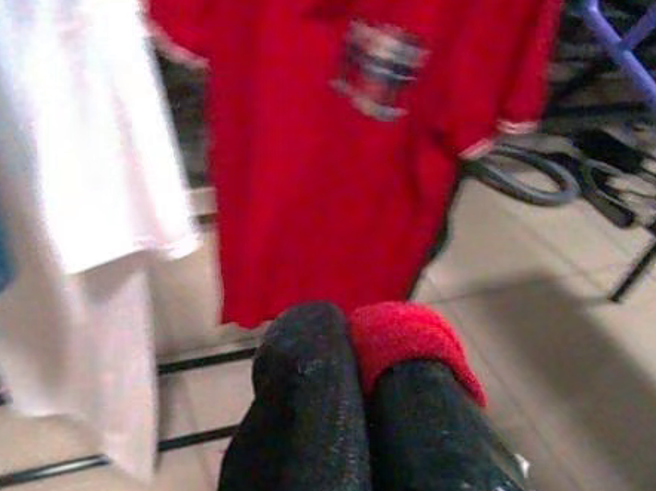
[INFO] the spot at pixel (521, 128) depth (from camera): 587 millimetres
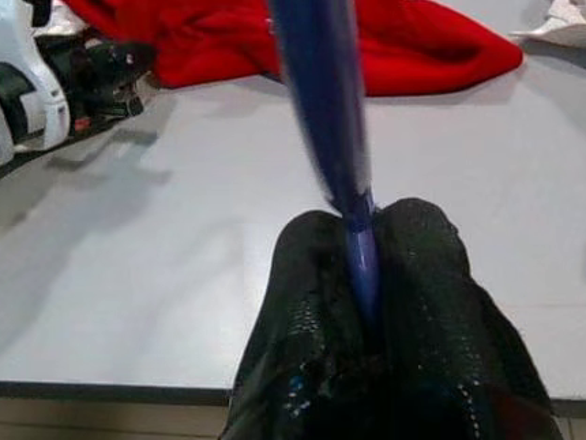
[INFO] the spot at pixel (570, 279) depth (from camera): 225 millimetres
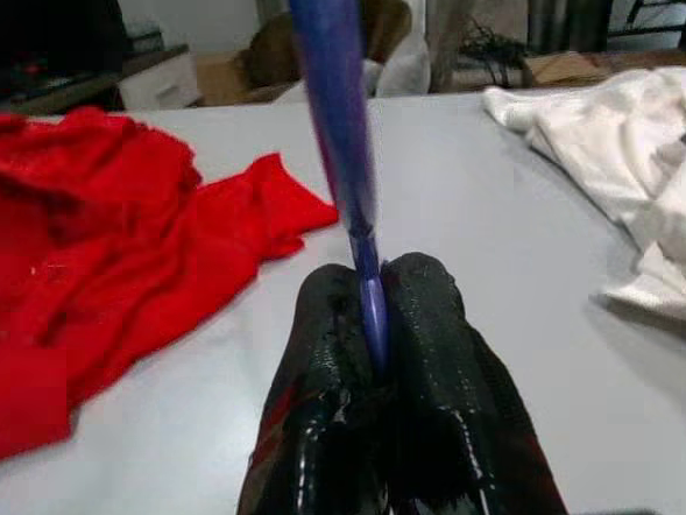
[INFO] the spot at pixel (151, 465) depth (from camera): 206 millimetres
